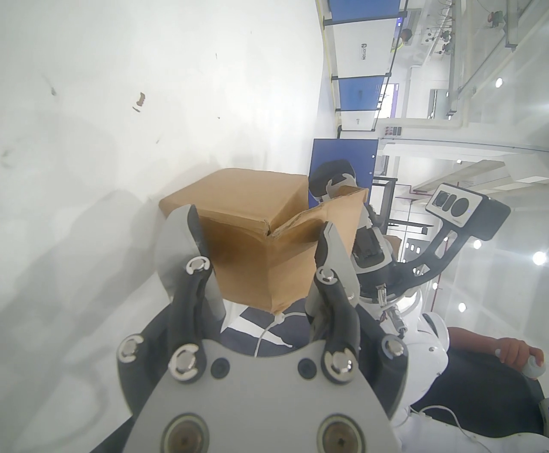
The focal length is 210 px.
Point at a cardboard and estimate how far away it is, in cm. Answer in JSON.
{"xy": [262, 230], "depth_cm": 11.0}
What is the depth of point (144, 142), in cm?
12.0
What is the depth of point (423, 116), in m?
5.19
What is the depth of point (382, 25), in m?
2.77
